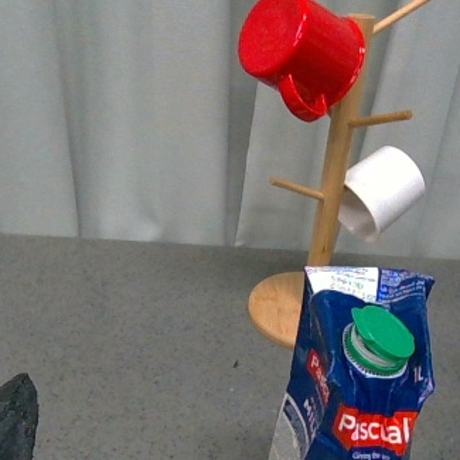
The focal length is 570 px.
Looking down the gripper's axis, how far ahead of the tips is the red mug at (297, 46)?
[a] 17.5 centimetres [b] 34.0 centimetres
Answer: b
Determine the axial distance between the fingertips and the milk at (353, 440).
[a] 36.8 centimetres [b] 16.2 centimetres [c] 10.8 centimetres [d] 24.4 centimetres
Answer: c
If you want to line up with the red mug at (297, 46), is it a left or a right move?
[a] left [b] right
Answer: b
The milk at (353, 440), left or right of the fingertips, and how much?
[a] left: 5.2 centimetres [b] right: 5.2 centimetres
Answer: b
